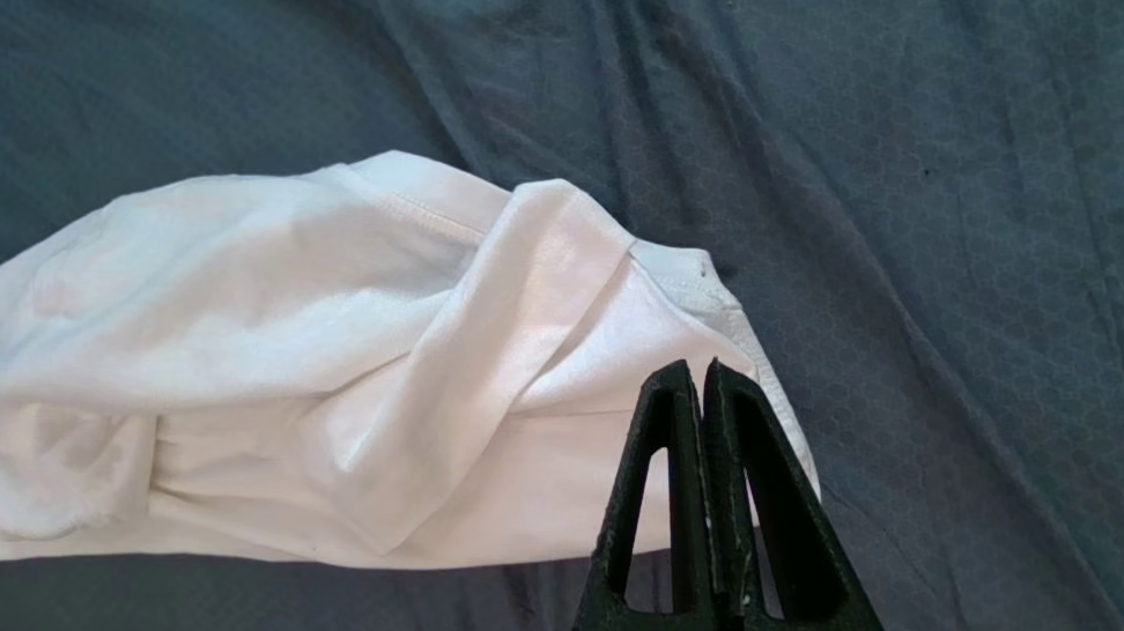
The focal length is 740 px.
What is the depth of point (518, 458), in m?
0.30
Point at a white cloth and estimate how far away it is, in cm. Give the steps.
Pixel: (309, 366)
Opposite edges: (348, 166), (352, 566)
Apparent span = √((352 - 348)² + (566 - 166)²) = 400 px
True span ≈ 18.3 cm
Depth = focal length · true span / apparent span = 740 · 18.3 / 400 = 33.9 cm
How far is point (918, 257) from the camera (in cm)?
26.9
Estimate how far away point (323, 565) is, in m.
0.38
